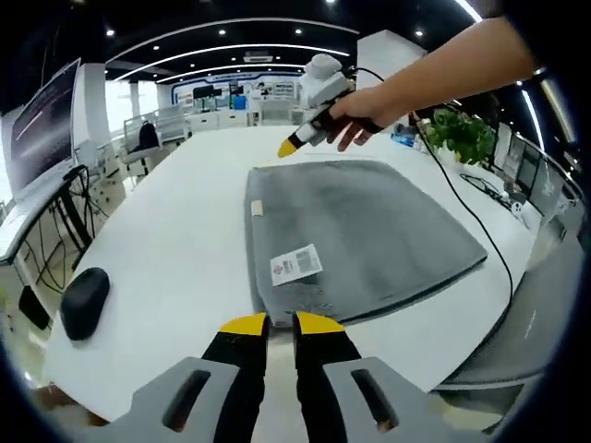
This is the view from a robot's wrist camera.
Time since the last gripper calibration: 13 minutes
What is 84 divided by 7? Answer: 84 divided by 7 is 12.
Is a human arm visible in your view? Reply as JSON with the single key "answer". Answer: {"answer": "yes"}
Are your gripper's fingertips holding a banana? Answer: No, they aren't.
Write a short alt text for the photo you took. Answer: A gripper faces a grey cloth on a white table while a person's arm reaches in holding a yellow-tipped device.
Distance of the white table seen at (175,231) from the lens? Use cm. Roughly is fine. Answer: The distance from the camera to the white table seen at (175,231) is 24 cm.
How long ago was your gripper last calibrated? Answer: My gripper was last calibrated 13 minutes ago.
